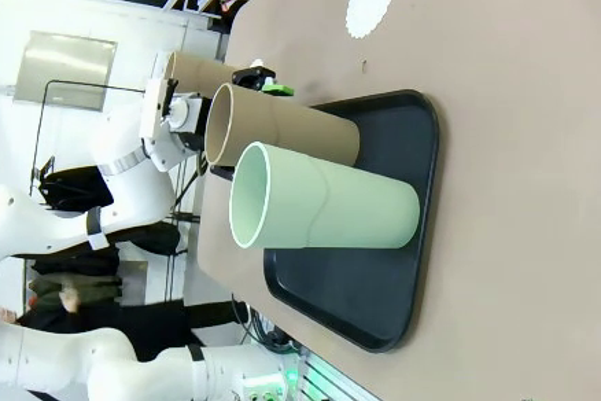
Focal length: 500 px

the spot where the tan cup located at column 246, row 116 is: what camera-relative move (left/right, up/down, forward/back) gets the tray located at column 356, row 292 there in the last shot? 0.106 meters to the left, 0.174 meters up and 0.086 meters back
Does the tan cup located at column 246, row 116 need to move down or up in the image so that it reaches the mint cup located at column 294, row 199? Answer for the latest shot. down
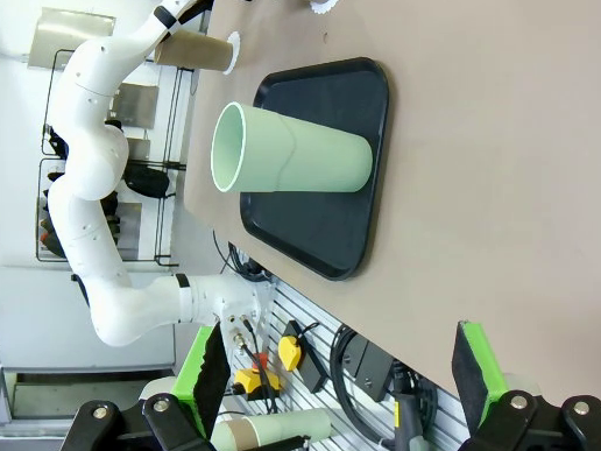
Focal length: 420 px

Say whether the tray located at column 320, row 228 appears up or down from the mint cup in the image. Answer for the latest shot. down
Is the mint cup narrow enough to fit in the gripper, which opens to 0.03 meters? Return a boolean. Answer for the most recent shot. false
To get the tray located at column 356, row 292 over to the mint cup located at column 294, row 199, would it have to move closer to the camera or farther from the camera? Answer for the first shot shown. closer
